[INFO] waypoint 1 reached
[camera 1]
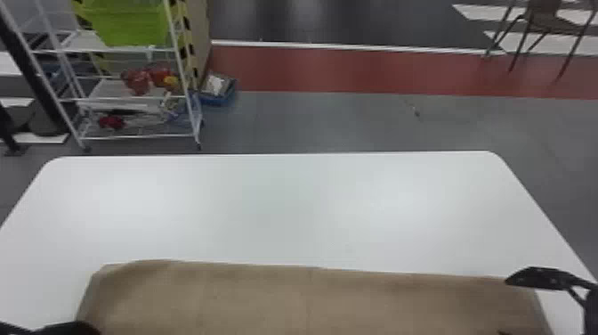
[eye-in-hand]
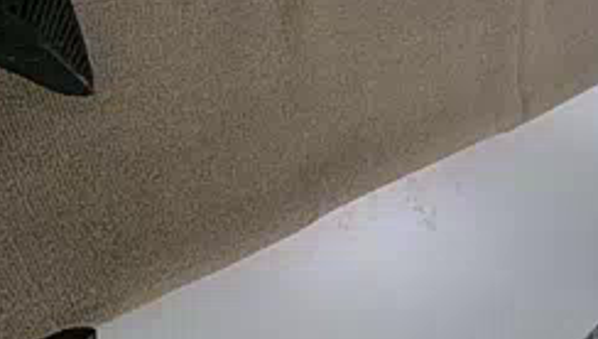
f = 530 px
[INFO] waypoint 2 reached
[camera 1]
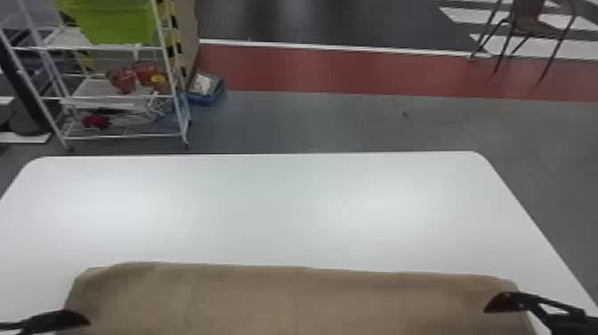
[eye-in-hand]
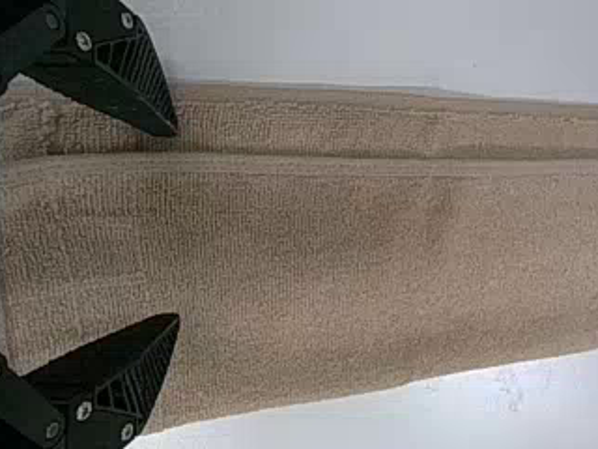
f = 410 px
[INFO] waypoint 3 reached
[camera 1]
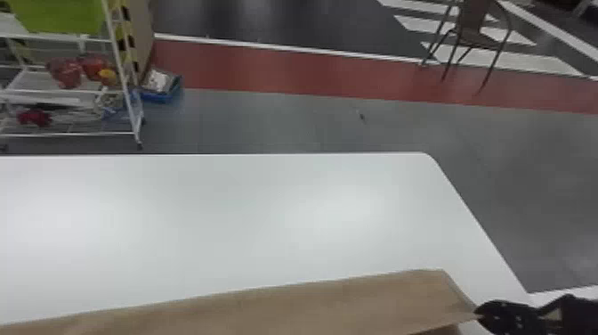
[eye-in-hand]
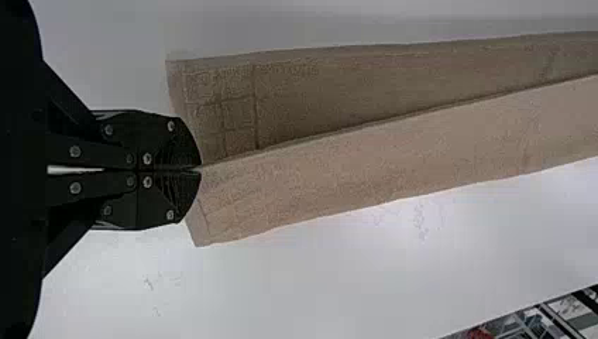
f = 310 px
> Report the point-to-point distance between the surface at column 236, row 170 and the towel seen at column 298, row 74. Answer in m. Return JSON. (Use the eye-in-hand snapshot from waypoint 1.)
{"answer_m": 0.060}
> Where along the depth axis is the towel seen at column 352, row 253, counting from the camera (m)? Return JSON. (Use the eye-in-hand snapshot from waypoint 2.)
{"answer_m": 0.226}
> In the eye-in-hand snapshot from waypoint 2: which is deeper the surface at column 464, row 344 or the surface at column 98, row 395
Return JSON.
{"answer": "surface at column 464, row 344"}
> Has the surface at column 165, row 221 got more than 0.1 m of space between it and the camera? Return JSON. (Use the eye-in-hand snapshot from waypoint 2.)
{"answer": true}
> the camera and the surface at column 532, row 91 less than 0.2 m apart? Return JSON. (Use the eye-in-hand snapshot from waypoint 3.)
{"answer": false}
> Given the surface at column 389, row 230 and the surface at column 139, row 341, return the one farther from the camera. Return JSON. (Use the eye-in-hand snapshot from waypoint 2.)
{"answer": "surface at column 389, row 230"}
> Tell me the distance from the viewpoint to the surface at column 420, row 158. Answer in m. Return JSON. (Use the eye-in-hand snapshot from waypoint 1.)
{"answer_m": 0.354}
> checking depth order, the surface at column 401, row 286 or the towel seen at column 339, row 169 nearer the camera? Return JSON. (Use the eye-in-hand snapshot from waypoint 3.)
{"answer": "towel seen at column 339, row 169"}
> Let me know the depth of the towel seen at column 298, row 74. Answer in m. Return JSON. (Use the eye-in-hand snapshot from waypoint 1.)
{"answer_m": 0.286}
